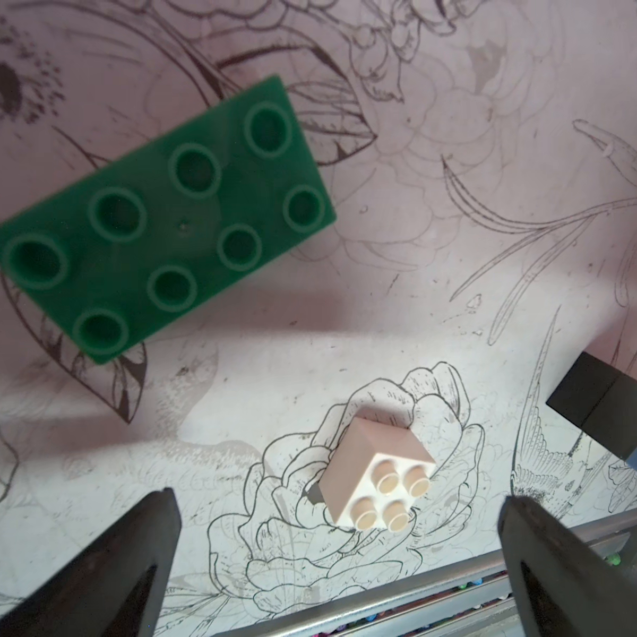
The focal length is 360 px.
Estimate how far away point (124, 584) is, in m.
0.07
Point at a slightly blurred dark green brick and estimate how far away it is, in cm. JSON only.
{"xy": [157, 221], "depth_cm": 7.0}
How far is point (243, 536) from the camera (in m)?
0.14
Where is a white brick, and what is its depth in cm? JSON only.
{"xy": [376, 474], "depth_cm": 12.5}
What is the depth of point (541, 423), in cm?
19.3
